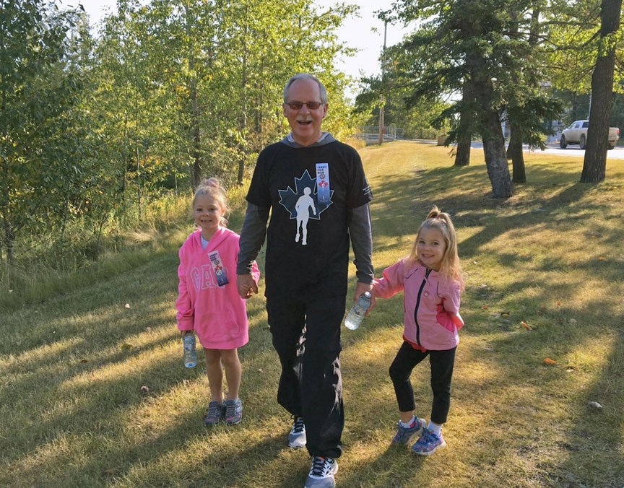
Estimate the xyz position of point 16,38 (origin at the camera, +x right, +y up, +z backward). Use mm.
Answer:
(-4370, 3044, -7070)

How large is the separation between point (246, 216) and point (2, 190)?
6586mm

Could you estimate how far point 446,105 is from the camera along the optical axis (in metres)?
14.4

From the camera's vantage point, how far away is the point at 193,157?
14.1 meters

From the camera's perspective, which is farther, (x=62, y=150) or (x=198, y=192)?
(x=62, y=150)

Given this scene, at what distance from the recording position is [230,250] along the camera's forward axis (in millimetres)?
3289

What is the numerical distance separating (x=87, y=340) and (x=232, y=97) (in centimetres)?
978

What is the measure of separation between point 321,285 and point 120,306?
436cm

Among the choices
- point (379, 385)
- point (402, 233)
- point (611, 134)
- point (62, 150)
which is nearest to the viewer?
point (379, 385)

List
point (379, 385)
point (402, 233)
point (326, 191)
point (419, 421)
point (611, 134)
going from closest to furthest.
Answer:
point (326, 191), point (419, 421), point (379, 385), point (402, 233), point (611, 134)

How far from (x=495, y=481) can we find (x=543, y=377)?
4.68 ft

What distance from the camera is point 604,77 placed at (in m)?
11.7

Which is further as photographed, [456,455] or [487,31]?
[487,31]

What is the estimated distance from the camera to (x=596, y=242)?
788cm

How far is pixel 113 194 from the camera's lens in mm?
9586

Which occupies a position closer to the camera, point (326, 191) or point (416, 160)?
point (326, 191)

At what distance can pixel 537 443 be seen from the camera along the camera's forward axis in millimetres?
3057

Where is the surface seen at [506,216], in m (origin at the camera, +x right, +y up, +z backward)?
(4.32, 0.62, -10.59)

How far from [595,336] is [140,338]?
14.8ft

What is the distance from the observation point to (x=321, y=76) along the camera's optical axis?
15547mm

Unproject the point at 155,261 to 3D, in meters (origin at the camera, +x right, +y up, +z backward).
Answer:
(-2.88, -0.33, -8.78)

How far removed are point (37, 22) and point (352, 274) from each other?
20.4 ft

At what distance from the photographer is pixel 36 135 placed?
7.73 m
